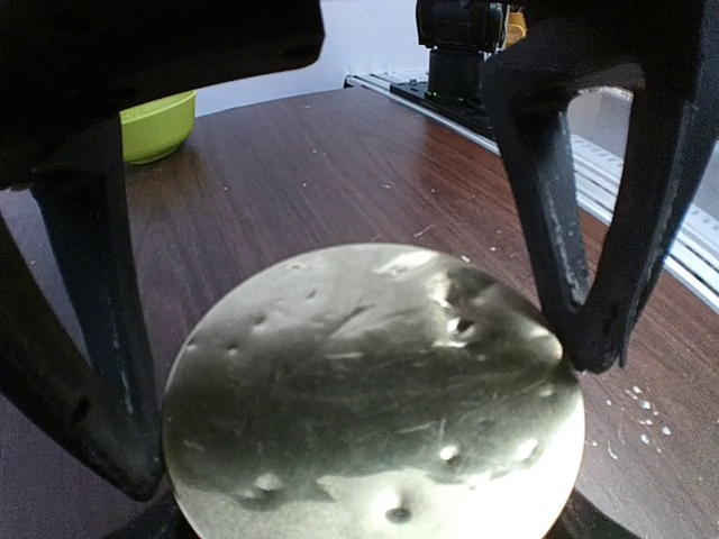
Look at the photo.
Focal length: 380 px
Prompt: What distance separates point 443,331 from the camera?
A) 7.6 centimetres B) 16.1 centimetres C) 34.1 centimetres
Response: A

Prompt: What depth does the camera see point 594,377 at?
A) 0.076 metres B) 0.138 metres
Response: B

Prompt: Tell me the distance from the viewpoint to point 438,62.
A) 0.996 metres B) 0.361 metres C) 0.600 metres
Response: B

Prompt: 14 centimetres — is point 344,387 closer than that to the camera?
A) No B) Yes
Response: B

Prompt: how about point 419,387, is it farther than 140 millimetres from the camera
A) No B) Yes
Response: A

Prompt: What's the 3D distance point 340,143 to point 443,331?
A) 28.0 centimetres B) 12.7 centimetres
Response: A

